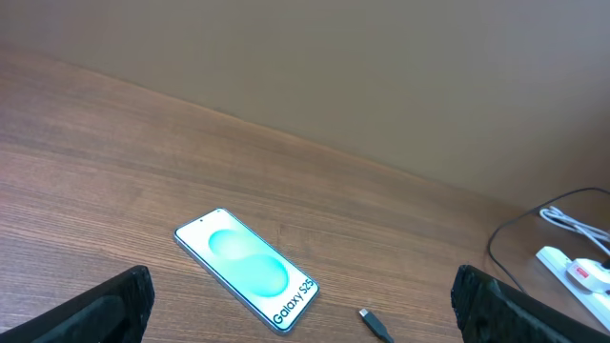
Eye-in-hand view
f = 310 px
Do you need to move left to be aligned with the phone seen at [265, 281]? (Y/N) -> Y
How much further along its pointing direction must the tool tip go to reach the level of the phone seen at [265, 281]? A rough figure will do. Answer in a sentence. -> In the gripper's forward direction, the gap from the tips to the phone seen at [265, 281] measures 15 centimetres.
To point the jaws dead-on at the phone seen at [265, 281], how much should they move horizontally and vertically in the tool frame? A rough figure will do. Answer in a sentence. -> The alignment correction needed for the phone seen at [265, 281] in the gripper's own frame is 4 centimetres left and 16 centimetres down.
